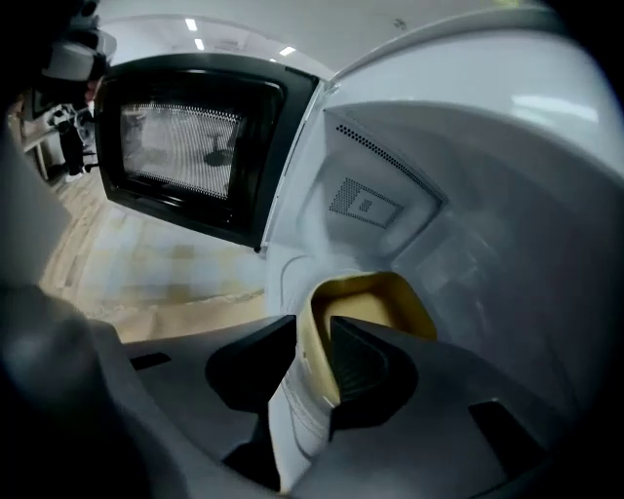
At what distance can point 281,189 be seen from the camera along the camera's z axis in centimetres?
19.3

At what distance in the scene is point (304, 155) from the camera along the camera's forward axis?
0.553 ft

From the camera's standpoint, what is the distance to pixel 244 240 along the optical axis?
0.245 m

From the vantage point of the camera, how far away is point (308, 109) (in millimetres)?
124

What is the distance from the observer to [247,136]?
14.4 cm

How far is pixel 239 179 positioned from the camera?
0.181m

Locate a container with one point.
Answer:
(385, 293)

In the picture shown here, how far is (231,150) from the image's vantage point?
157 millimetres

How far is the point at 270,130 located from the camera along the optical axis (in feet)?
0.439
